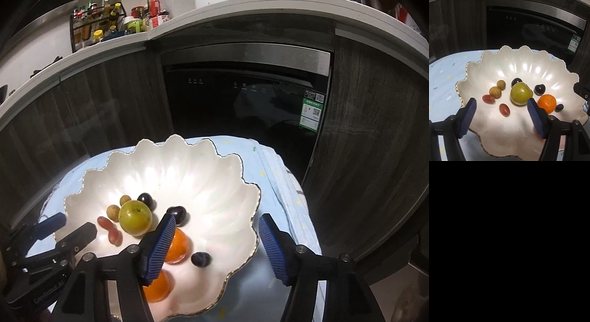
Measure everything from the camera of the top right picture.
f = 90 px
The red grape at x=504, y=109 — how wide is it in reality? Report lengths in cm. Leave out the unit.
1.9
